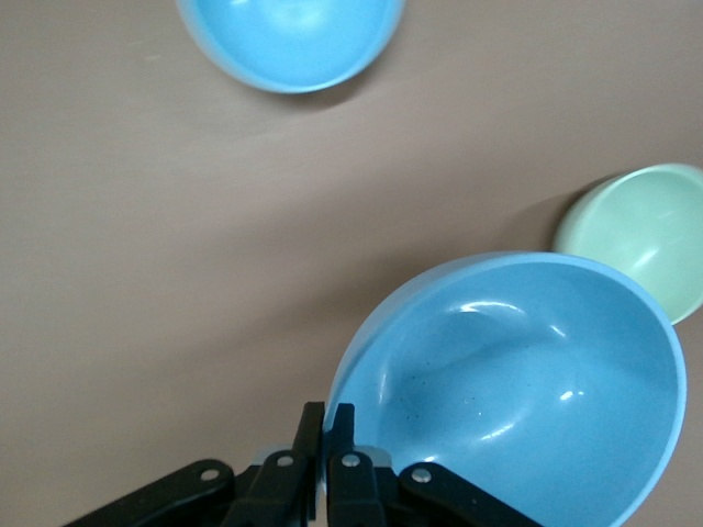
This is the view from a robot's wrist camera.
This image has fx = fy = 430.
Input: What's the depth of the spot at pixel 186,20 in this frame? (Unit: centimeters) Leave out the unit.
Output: 30.3
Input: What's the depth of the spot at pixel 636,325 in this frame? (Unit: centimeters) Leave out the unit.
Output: 16.0
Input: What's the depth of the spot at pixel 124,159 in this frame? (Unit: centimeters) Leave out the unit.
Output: 32.1
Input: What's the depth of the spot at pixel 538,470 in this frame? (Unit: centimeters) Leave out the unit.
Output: 18.3
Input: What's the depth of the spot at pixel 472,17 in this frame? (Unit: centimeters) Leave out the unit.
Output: 32.1
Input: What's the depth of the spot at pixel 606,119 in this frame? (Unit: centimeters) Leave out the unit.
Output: 35.1
